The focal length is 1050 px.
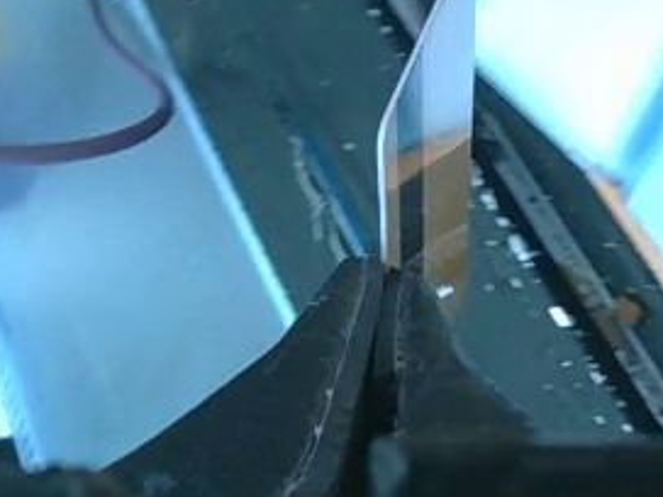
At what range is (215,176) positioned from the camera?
444 mm

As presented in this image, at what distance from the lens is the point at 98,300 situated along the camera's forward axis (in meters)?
0.588

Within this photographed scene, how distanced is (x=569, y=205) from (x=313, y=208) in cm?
11.0

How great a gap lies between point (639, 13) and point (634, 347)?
0.103 meters

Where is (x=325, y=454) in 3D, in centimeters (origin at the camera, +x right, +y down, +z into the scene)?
(0.0, 1.6, 8.4)

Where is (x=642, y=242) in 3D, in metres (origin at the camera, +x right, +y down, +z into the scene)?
(0.080, -0.002, 0.261)

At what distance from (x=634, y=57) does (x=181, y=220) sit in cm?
28.2

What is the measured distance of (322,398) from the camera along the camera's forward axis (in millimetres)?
97

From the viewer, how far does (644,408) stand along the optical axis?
11.05 inches

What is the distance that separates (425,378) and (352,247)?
269 millimetres

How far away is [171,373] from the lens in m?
0.518

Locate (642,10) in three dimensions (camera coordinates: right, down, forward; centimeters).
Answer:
(7.2, -5.5, 23.3)

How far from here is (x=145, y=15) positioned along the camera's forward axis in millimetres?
478

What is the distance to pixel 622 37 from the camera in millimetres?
239

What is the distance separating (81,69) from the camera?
55.5 cm

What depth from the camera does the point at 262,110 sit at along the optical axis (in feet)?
1.324
